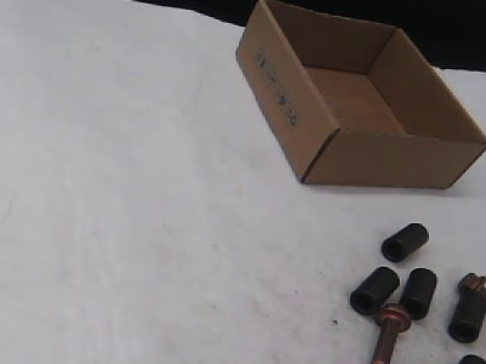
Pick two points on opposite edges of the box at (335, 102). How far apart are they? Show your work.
Actual size ~ 18.5 cm
Edges: (248, 83), (483, 135)
Size in the image = sqrt((483 - 248)**2 + (135 - 83)**2) = 241 px
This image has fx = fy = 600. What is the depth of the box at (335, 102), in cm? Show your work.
Distance from the camera = focal length * actual size / size in the image = 600 * 18.5 / 241 = 46.1 cm
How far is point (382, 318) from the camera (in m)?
0.35
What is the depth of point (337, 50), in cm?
53.6
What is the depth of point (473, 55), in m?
0.69
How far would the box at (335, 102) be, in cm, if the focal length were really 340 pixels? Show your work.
Distance from the camera = focal length * actual size / size in the image = 340 * 18.5 / 241 = 26.1 cm
